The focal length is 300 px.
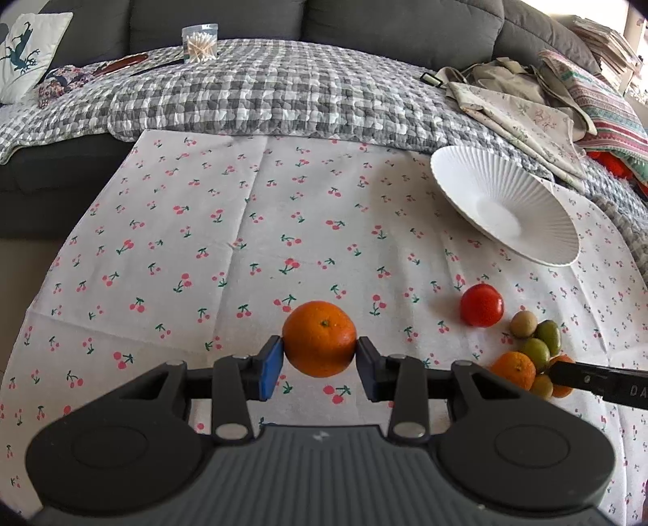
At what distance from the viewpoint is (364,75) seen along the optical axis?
1.423 feet

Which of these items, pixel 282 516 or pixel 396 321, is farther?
pixel 396 321

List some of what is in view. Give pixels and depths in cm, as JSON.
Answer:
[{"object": "grey checked quilt", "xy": [263, 93], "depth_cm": 36.3}, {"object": "dark sofa", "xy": [364, 20], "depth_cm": 62.0}]

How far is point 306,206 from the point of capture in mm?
296

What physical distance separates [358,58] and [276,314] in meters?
0.691

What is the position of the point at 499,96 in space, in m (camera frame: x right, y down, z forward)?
(0.401, -0.392, 0.499)

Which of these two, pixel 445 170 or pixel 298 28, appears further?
pixel 298 28

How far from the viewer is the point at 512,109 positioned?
1.606 ft

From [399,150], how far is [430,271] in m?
0.212

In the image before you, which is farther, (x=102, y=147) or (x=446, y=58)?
(x=446, y=58)

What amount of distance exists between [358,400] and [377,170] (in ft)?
0.888

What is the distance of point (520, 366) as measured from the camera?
0.179 m

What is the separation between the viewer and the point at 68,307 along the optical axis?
192mm

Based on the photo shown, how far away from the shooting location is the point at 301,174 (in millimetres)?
333

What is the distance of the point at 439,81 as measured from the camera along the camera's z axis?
0.532m

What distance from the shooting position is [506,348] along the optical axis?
22.0 centimetres

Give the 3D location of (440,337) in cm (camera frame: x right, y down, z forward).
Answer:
(9.4, 5.2, 21.9)

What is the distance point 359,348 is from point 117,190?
1.063 feet
